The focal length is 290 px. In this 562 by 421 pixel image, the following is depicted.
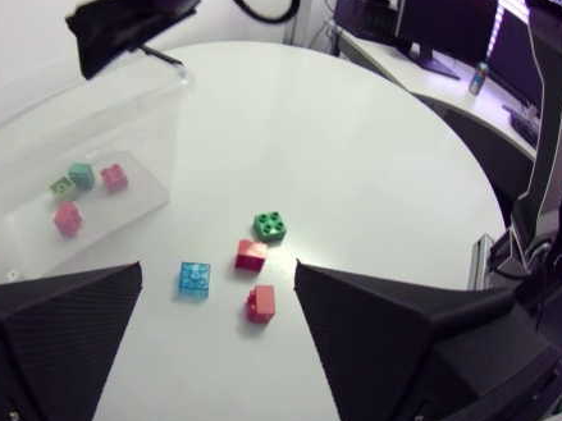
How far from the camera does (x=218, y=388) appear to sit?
0.793 ft

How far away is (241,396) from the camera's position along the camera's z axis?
242 mm

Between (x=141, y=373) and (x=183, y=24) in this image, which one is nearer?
(x=141, y=373)

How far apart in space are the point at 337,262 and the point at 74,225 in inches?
12.39

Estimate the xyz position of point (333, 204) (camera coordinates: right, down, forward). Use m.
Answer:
(0.079, -0.009, 0.429)

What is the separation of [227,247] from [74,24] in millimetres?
284

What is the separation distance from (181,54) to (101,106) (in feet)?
1.493

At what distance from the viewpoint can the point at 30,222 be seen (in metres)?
0.194

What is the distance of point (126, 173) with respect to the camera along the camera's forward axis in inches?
10.47

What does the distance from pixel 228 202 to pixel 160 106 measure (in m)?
0.184

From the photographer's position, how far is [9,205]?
0.162m

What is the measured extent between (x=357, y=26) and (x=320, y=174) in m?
1.035

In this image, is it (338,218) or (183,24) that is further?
(183,24)

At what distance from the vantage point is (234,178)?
1.377 ft

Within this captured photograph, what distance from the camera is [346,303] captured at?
0.076 metres

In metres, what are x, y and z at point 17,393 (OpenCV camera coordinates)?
(-0.046, 0.037, 0.029)

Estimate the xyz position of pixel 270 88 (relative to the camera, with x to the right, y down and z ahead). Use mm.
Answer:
(-15, -275, 620)

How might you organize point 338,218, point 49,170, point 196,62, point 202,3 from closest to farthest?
point 49,170
point 338,218
point 196,62
point 202,3

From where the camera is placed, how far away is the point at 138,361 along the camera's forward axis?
9.28 inches

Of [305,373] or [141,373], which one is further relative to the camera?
[305,373]

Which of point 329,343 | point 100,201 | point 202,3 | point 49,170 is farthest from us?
point 202,3

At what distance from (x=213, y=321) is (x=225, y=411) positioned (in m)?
0.098

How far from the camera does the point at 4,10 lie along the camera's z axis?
0.248 m
